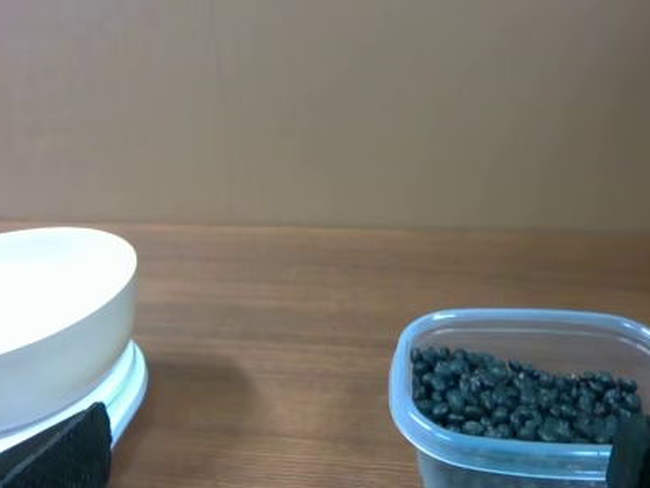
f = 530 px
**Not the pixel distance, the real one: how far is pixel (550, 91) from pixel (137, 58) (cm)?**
45.1 centimetres

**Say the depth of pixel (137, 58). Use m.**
0.605 metres

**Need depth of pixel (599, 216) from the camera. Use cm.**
59.0 centimetres

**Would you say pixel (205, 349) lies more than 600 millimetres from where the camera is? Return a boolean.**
false

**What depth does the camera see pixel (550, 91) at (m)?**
0.542 metres

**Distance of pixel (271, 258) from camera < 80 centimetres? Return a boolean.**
true

